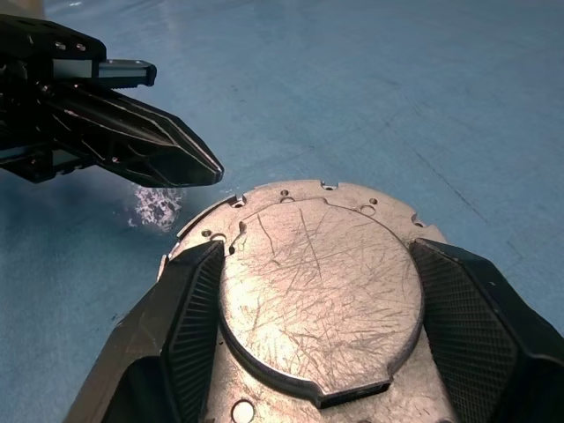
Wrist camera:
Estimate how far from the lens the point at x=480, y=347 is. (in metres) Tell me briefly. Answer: Seen from the camera, the point at x=480, y=347 lies at a depth of 0.068 m.
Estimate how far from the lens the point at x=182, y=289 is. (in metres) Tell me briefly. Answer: Seen from the camera, the point at x=182, y=289 lies at a depth of 0.076 m.
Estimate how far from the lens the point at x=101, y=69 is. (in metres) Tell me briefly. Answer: Seen from the camera, the point at x=101, y=69 lies at a depth of 0.152 m.
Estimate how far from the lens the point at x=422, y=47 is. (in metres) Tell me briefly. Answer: Seen from the camera, the point at x=422, y=47 lies at a depth of 0.309 m.
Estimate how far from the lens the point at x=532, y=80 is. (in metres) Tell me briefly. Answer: Seen from the camera, the point at x=532, y=80 lies at a depth of 0.261 m.
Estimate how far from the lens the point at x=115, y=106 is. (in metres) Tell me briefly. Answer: Seen from the camera, the point at x=115, y=106 lies at a depth of 0.129 m.
